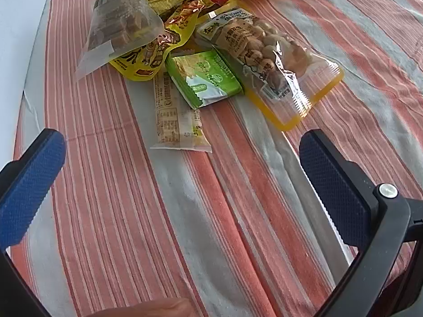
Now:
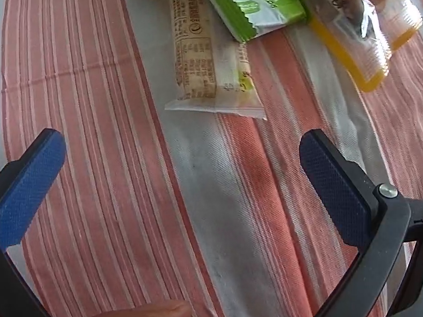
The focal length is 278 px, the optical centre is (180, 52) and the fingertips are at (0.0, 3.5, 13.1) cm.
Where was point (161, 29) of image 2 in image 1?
[150, 106]
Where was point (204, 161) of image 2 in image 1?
[176, 180]
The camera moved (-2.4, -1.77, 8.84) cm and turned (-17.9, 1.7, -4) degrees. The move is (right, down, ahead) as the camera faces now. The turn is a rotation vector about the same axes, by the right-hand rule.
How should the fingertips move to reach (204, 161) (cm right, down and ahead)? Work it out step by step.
Match in image 1: (176, 180)
Lens distortion: too large to triangulate
Estimated depth ≈ 11.6 cm
Right of the camera ≈ 1.1 cm
Down from the camera ≈ 4.8 cm
From the fingertips = (right, down, depth) - fingertips = (1.1, 4.8, 11.6) - (0.0, 3.5, 13.1) = (1.1, 1.3, -1.5) cm
Between the fingers? yes
